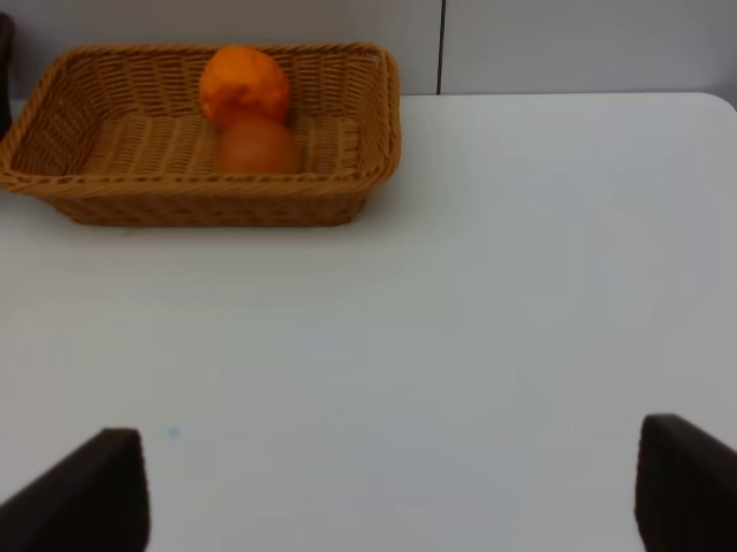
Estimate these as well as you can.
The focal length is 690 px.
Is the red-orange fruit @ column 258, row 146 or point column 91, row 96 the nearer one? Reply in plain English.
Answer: From the camera's viewpoint, the closer of the red-orange fruit @ column 258, row 146 and point column 91, row 96 is the red-orange fruit @ column 258, row 146.
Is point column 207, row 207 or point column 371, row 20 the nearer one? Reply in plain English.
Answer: From the camera's viewpoint, the closer of point column 207, row 207 and point column 371, row 20 is point column 207, row 207.
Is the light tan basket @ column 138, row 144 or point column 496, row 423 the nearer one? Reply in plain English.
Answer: From the camera's viewpoint, the closer of the light tan basket @ column 138, row 144 and point column 496, row 423 is point column 496, row 423.
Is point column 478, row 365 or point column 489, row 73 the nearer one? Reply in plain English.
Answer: From the camera's viewpoint, the closer of point column 478, row 365 and point column 489, row 73 is point column 478, row 365.
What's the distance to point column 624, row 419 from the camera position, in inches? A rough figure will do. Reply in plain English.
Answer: In this image, the depth of point column 624, row 419 is roughly 17 in.
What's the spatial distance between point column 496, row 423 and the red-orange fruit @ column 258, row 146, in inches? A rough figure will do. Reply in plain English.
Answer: The actual distance between point column 496, row 423 and the red-orange fruit @ column 258, row 146 is close to 11 in.
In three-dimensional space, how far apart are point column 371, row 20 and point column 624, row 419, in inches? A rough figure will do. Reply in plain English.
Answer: Point column 624, row 419 lies at a distance from point column 371, row 20 of about 16 in.
